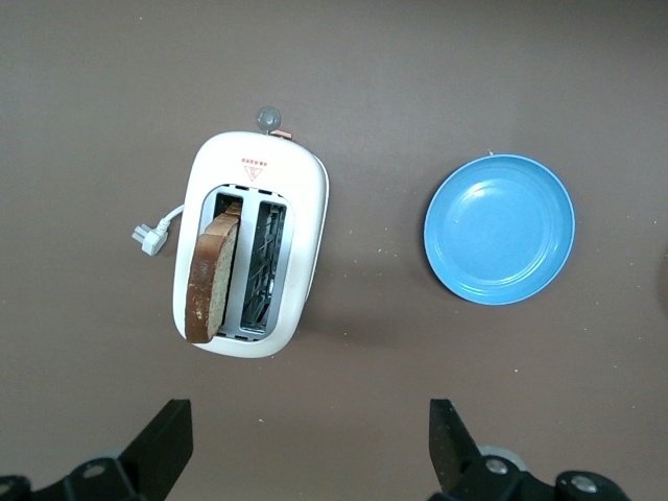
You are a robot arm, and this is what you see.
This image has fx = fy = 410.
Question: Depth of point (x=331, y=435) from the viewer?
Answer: 59.9 centimeters.

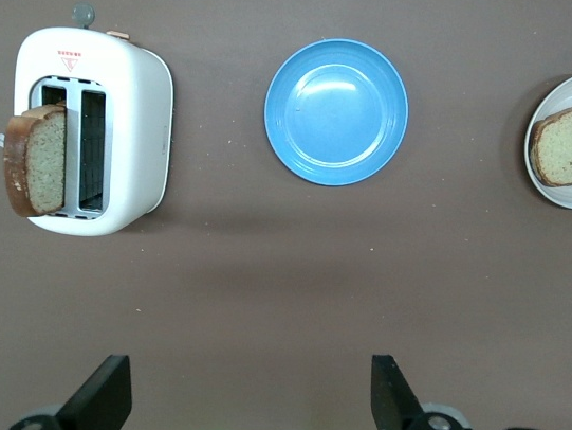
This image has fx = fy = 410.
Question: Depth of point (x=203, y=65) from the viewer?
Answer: 56.7 centimeters.

